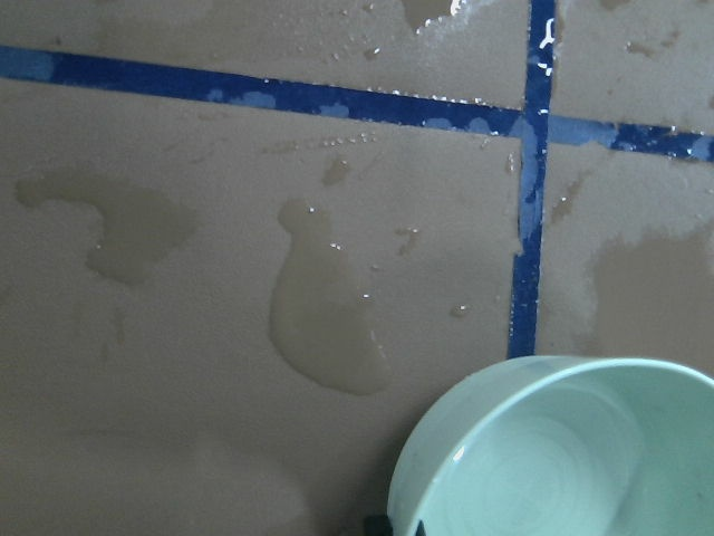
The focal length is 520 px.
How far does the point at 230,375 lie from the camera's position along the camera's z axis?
167mm

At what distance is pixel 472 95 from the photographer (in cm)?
17.9

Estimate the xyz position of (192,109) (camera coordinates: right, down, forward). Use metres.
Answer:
(-0.052, -0.051, 0.164)

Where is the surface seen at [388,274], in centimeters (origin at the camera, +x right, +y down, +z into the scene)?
(1.1, 0.1, 17.5)

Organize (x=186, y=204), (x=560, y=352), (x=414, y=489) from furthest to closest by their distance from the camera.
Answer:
1. (x=560, y=352)
2. (x=186, y=204)
3. (x=414, y=489)

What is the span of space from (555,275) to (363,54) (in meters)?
0.101

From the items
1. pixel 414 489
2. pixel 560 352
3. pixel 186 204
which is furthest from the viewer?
pixel 560 352

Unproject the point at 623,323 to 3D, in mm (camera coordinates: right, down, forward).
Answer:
(97, 19, 190)

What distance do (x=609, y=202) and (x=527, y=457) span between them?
9.6 cm

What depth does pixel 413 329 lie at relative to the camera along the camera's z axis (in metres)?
0.177

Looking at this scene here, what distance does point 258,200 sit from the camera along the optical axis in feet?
0.550

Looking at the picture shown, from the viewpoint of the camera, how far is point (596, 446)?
18.4cm

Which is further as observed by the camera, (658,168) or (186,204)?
(658,168)

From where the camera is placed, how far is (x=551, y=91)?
0.184 metres

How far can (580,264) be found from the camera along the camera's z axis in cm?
18.7

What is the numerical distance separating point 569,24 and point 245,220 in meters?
0.134

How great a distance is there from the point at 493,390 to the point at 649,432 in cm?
6.7

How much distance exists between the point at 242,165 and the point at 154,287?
0.047 metres

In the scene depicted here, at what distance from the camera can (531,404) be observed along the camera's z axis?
0.594 ft

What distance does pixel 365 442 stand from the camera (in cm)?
17.5

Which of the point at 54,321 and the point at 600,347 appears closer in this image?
the point at 54,321

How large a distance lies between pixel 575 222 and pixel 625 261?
0.025m
